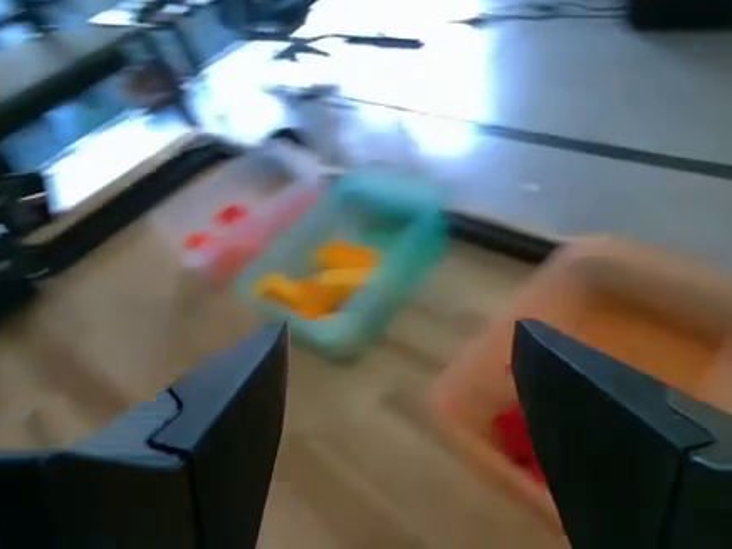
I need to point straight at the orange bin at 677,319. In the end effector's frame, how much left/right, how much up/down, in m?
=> 0.22 m to the right and 0.13 m down
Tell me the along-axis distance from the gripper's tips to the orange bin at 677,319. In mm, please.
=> roughly 246 mm
